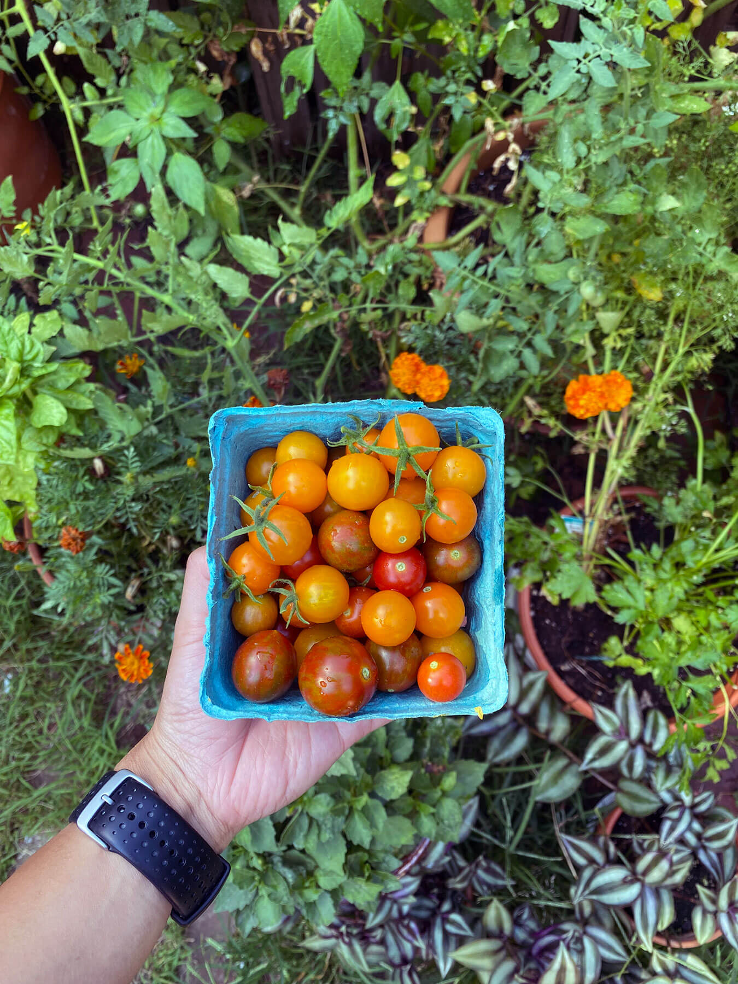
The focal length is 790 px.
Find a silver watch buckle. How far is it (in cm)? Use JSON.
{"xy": [105, 799], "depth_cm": 31.8}
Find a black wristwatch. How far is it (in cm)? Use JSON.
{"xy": [153, 841], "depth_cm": 31.4}
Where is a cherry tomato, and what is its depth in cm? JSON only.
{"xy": [338, 676], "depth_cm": 26.0}
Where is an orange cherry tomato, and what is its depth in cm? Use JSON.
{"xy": [358, 481], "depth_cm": 27.4}
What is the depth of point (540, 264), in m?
0.366
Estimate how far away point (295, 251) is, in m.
0.375
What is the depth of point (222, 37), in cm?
43.8
